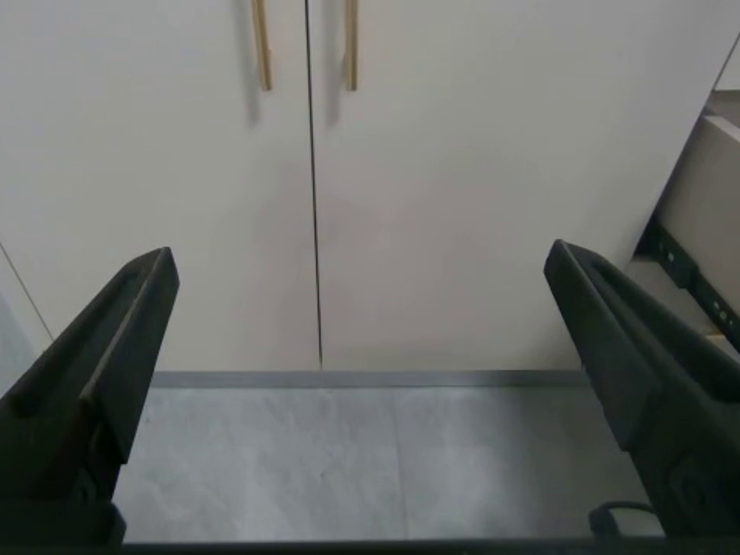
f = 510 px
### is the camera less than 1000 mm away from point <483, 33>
yes

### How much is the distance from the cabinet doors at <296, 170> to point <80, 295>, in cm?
Close to 35.4 cm.

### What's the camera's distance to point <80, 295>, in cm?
Roughly 64.6 cm.

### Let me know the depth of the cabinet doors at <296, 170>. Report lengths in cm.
About 55.4 cm.

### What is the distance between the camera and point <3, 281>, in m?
It's about 0.621 m away.

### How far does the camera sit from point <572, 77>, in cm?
50.8 cm or so.

